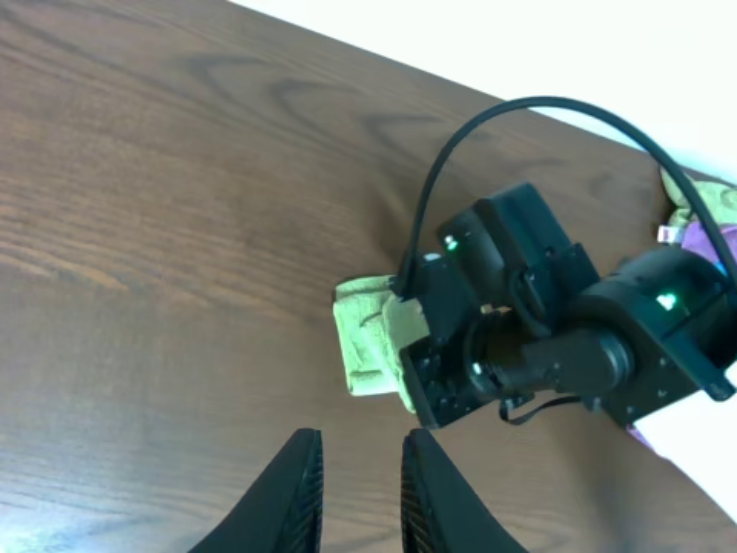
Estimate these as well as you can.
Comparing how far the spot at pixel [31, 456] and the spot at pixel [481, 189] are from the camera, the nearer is the spot at pixel [31, 456].
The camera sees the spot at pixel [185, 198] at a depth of 48.3 cm.
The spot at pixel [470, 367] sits 34.5 cm from the camera.
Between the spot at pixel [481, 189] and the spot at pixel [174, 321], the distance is 39.1 cm.
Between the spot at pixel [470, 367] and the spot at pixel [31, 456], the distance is 34.5 cm.
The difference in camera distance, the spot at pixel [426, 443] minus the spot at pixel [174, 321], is -36.4 cm.
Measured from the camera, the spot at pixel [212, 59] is 53.6 cm away.
